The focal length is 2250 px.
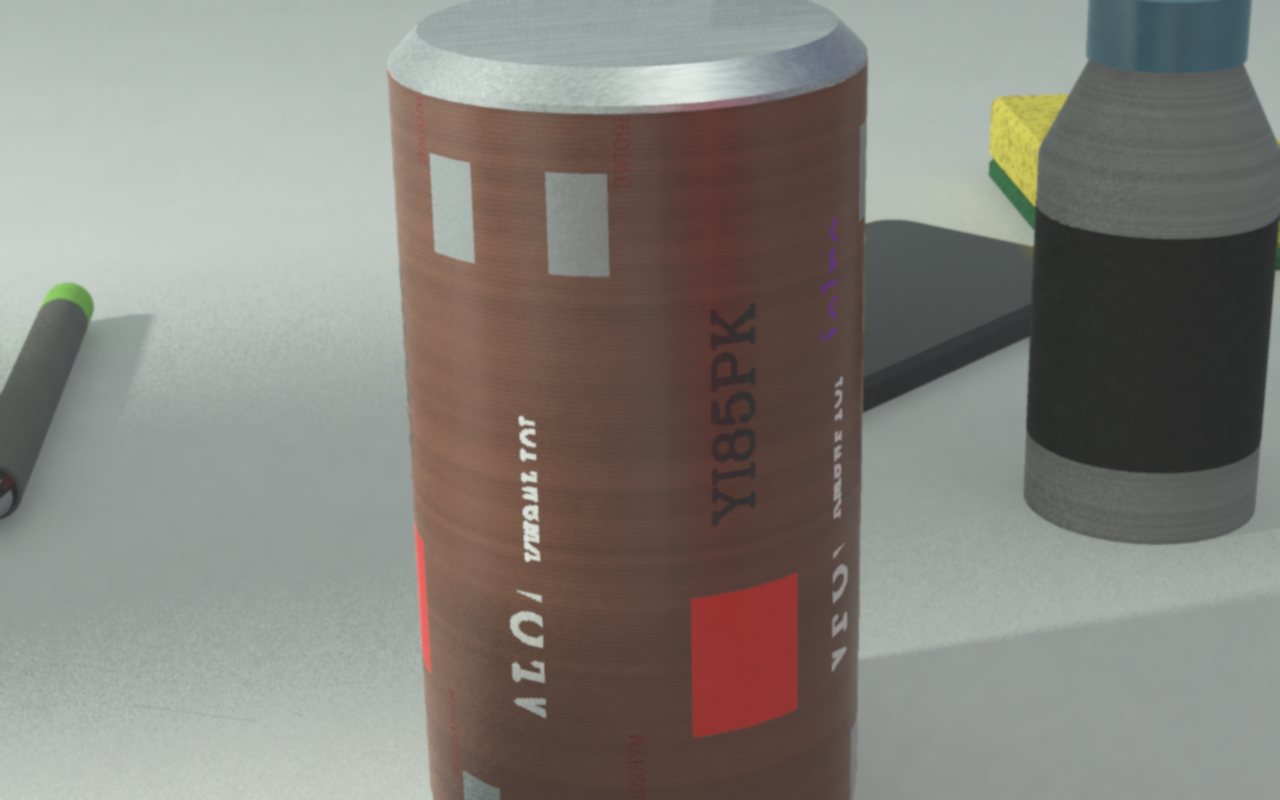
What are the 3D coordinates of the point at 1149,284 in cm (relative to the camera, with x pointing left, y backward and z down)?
(-9.5, -42.0, -2.2)

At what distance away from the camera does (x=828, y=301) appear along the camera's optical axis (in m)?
0.303

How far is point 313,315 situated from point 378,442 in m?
0.094

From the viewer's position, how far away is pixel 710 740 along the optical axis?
31.3cm

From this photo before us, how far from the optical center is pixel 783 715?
318 millimetres

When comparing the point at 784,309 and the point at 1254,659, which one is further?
the point at 1254,659

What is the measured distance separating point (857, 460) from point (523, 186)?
0.069 m

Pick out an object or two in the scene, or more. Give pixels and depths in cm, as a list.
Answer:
- can (635,394): 29.4 cm

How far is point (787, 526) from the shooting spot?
308mm

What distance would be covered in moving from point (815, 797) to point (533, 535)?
0.201 feet

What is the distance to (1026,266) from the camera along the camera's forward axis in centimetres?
58.1

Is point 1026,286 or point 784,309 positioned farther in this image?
point 1026,286

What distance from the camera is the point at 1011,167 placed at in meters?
0.662

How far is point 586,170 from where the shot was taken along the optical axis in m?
0.284

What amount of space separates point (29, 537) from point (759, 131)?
224 millimetres

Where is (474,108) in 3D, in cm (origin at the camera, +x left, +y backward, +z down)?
(2.1, -28.7, -3.7)

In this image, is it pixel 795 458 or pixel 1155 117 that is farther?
pixel 1155 117

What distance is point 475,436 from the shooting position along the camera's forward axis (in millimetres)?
304
